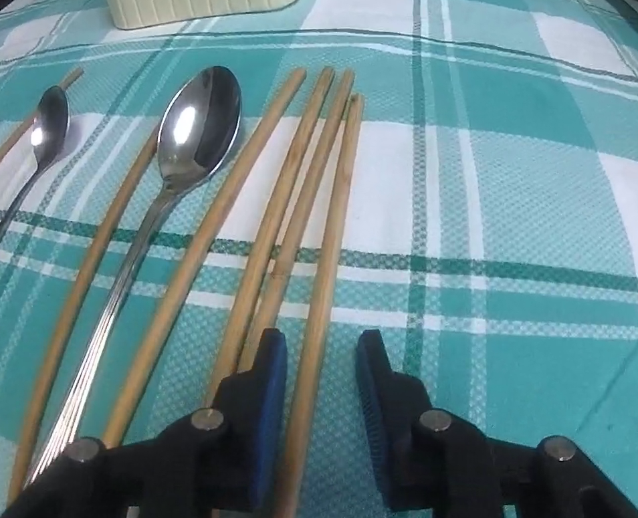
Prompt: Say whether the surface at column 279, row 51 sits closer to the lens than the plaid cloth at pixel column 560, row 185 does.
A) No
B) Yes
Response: A

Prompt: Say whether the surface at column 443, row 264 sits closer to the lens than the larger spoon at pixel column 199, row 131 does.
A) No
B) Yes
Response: B

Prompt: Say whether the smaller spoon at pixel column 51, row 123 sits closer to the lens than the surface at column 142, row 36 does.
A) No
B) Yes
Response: B

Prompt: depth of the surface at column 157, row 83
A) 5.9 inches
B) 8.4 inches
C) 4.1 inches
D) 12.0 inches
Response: B

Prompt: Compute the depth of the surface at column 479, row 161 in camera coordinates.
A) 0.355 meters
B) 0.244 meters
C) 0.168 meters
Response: C

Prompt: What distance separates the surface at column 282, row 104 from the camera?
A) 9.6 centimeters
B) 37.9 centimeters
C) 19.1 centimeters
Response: C

